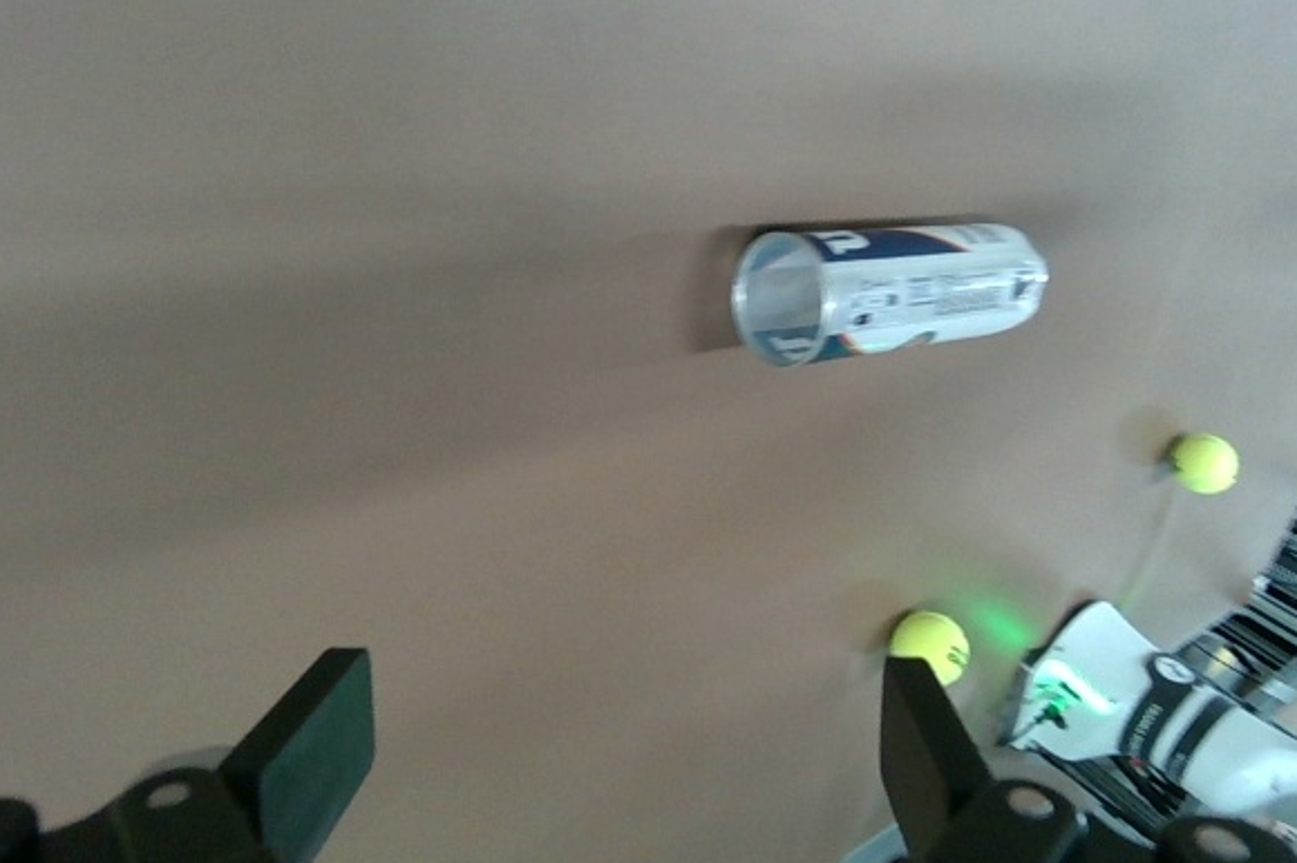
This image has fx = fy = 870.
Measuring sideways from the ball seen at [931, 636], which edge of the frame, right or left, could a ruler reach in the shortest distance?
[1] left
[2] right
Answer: 2
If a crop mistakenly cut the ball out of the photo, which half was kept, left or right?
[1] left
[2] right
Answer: 1
